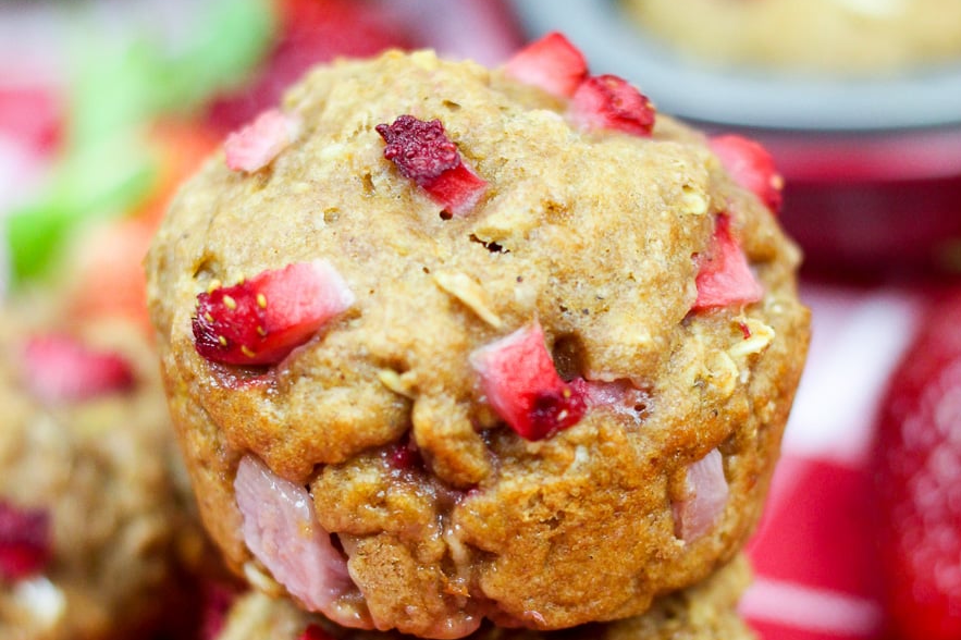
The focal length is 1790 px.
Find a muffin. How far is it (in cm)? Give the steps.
Location: (479, 345)
Edges: (158, 329), (800, 361)
Apparent size = sqrt((800 - 158)**2 + (361 - 329)**2) = 643 px
Physical size ~ 6.8 cm
Distance = focal length * physical size / apparent size = 1790 * 6.8 / 643 = 18.9 cm
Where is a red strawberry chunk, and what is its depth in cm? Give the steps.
Location: (268, 314)
Edges: (195, 342), (345, 284)
Apparent size = sqrt((345 - 195)**2 + (342 - 284)**2) = 161 px
Physical size ~ 1.6 cm
Distance = focal length * physical size / apparent size = 1790 * 1.6 / 161 = 17.8 cm
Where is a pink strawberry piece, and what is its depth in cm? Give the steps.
Location: (291, 538)
Edges: (241, 462), (349, 625)
Apparent size = sqrt((349 - 241)**2 + (625 - 462)**2) = 196 px
Physical size ~ 2.1 cm
Distance = focal length * physical size / apparent size = 1790 * 2.1 / 196 = 19.2 cm
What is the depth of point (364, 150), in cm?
19.3
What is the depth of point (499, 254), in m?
0.19
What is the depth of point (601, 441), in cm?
18.4
